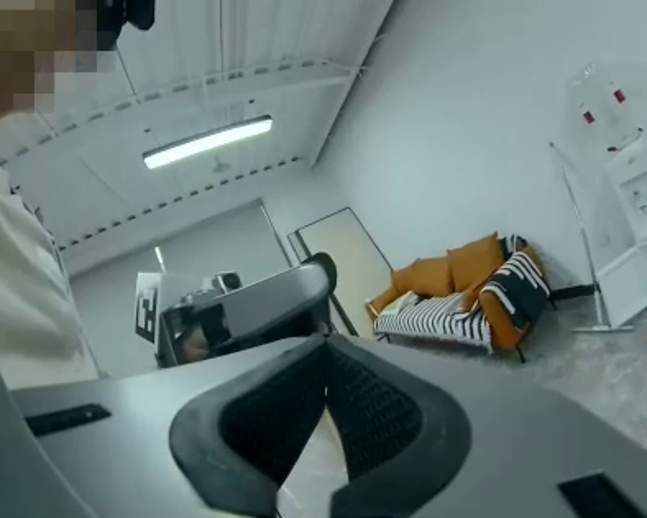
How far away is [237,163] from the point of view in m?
3.145

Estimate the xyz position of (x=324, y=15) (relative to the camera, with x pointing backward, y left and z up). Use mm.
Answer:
(-1467, 1, 2002)

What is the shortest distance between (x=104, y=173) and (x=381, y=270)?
3.562m

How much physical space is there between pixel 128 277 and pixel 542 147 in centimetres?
478.6

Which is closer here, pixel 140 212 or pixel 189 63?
pixel 189 63

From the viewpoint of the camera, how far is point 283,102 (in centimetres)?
234.8

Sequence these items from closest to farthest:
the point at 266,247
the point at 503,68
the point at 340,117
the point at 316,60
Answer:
the point at 503,68 → the point at 316,60 → the point at 340,117 → the point at 266,247

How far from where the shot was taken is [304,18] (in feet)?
4.701

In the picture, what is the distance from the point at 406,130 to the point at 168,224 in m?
3.357

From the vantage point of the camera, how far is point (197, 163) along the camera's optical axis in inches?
106.75

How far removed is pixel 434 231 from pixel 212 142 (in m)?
2.309

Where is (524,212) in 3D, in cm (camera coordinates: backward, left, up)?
(-150.8, -148.6, 28.6)

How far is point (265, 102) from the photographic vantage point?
87.95 inches

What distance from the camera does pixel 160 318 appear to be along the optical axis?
0.173 m

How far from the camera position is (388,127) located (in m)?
2.276

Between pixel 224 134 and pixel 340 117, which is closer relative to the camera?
pixel 224 134

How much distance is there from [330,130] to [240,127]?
1.664 meters

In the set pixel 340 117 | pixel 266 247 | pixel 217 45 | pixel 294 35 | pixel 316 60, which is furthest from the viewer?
pixel 266 247

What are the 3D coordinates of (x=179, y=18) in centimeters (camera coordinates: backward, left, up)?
(-101.5, 96.3, 150.4)

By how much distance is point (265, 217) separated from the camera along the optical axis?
12.504 feet

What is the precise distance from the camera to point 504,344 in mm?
1301

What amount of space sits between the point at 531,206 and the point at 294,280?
6.618 feet

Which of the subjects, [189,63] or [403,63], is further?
[403,63]
